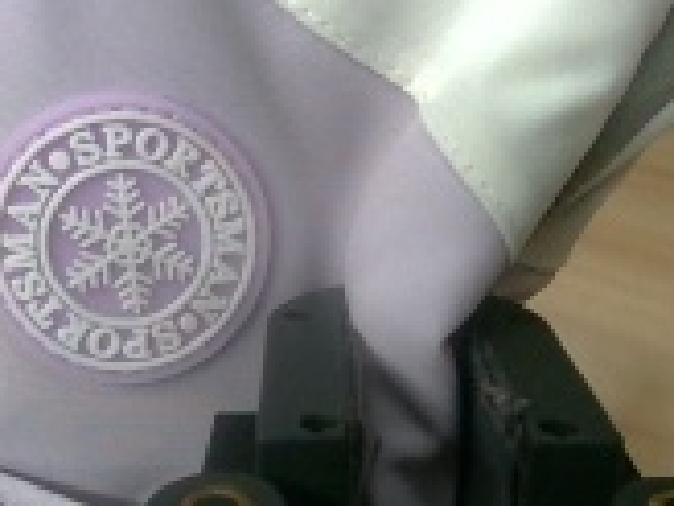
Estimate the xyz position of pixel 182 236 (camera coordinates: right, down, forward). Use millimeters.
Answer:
(-15, -2, 89)

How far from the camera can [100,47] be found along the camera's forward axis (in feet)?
0.288

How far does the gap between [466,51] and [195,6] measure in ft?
0.086

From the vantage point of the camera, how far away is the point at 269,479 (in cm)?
7.1

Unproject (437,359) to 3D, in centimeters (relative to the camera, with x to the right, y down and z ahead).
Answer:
(1.0, 1.1, 9.2)

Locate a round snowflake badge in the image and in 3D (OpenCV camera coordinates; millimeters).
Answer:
(133,240), at (-20, -1, 89)

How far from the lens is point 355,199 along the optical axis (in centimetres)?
9.2

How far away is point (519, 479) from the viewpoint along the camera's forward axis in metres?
0.075

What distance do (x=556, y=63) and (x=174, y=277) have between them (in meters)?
0.042

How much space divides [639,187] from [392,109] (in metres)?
0.230

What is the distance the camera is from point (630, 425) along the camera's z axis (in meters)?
0.251

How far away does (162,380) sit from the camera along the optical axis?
0.091m

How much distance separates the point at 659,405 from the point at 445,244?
0.188 meters

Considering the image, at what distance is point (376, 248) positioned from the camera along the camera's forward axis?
9.1 cm

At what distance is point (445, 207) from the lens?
0.289 ft
